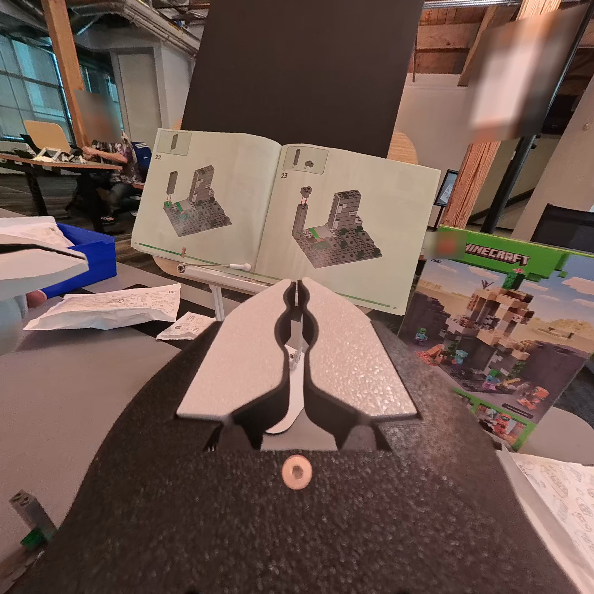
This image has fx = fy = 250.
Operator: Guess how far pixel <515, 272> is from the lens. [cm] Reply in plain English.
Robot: In camera coordinates, pixel <515, 272> has a depth of 29 cm.
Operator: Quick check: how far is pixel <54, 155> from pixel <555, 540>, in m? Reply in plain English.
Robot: A straight line from pixel <54, 155> to pixel <555, 540> would be 3.88 m long.
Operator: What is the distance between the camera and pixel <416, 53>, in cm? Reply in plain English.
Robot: The estimated depth of pixel <416, 53> from the camera is 476 cm.
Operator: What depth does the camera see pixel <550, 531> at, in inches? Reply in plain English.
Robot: Pixel <550, 531> sits 9 in from the camera.
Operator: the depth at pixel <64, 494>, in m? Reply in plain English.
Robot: The range from the camera to pixel <64, 494> is 0.24 m.
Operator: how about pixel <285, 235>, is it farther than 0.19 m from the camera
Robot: Yes
